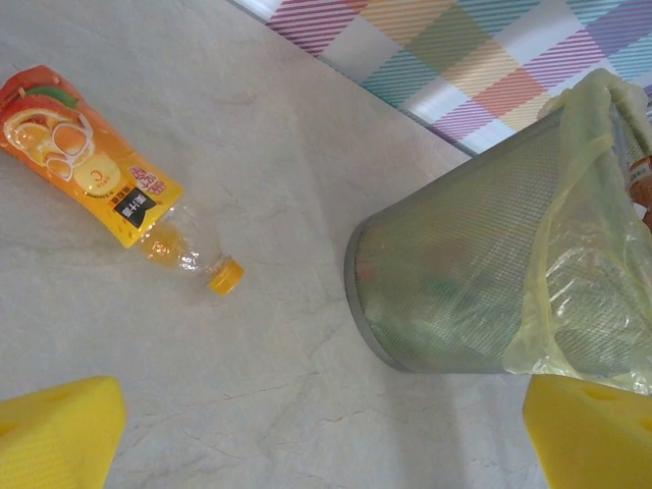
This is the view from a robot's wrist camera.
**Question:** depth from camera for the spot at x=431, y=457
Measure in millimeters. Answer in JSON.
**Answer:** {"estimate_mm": 472}

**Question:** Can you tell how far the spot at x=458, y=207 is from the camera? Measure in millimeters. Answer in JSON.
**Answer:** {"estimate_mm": 365}

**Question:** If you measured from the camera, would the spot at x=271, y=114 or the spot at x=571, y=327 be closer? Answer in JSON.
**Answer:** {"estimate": "spot at x=571, y=327"}

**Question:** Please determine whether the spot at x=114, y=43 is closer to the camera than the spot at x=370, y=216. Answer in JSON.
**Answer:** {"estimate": true}

